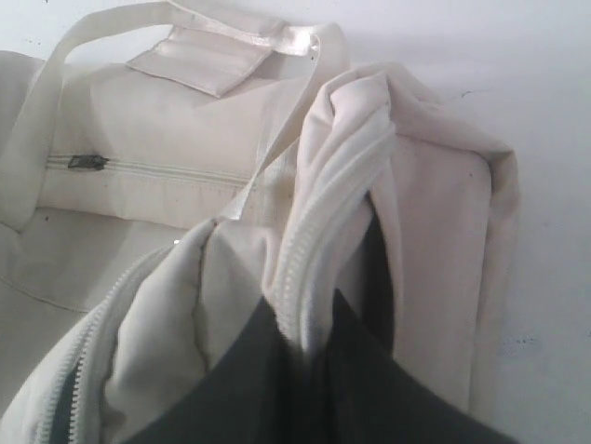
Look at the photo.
the spot at (294, 433) vs the bag located at (164, 138) farther = The bag located at (164, 138)
distance between the spot at (23, 291) and the bag located at (164, 138) = 150 mm
the spot at (23, 291) camera range = 328 mm
